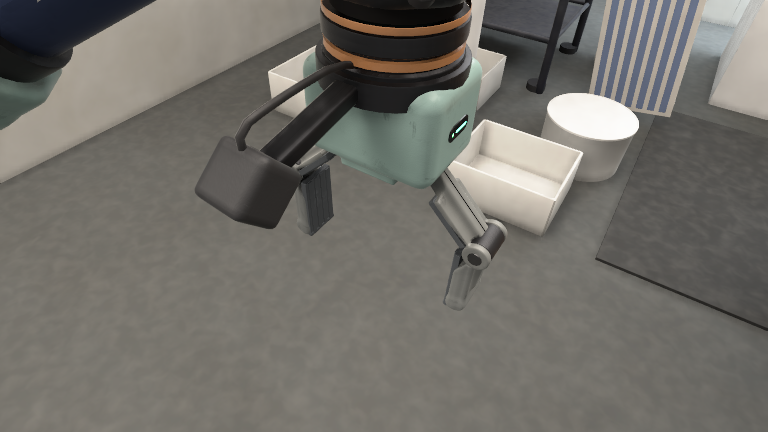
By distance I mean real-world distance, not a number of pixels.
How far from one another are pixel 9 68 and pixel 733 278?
199.8cm

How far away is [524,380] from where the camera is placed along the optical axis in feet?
4.467

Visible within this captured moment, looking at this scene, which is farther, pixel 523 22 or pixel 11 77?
pixel 523 22

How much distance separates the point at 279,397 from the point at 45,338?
721 millimetres

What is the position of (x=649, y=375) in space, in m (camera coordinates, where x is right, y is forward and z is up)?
(0.758, 1.386, -0.455)

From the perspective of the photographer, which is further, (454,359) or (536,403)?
(454,359)

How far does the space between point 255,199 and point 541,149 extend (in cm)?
193.9

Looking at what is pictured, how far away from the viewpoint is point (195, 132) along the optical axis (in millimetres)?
2203

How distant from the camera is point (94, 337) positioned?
1.415 m

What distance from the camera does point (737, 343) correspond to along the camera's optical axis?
1.475m

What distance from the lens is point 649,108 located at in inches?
91.14

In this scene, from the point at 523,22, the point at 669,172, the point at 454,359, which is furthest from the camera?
the point at 523,22

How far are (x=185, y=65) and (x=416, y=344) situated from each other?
1.846 meters

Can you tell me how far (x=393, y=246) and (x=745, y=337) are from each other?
113.2 cm

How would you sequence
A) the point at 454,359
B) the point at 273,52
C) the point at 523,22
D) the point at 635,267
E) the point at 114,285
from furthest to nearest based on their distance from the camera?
the point at 273,52
the point at 523,22
the point at 635,267
the point at 114,285
the point at 454,359

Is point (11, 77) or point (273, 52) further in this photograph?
point (273, 52)

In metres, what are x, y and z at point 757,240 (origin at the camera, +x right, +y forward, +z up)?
(1.375, 1.788, -0.090)

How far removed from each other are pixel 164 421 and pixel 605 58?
230.3 cm

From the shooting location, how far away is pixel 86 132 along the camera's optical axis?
2.115 meters

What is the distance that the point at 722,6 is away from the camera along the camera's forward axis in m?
3.325

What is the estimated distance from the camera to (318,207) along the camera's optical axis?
1.023ft

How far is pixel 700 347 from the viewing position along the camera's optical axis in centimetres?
146.0

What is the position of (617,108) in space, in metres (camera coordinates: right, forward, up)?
(0.988, 2.056, 0.455)
